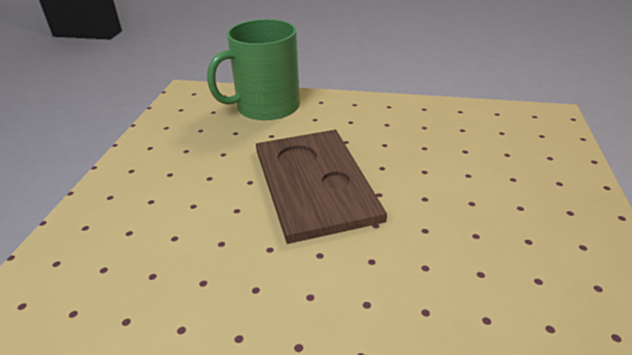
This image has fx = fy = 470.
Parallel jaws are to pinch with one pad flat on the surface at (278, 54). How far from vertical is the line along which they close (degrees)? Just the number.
90
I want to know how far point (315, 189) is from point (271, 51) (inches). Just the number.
7.1
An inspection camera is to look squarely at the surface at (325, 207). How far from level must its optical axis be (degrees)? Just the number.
90
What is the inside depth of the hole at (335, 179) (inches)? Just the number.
0.2
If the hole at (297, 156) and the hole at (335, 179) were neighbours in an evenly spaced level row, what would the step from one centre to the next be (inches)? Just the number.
2.3
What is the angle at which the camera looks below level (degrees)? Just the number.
38
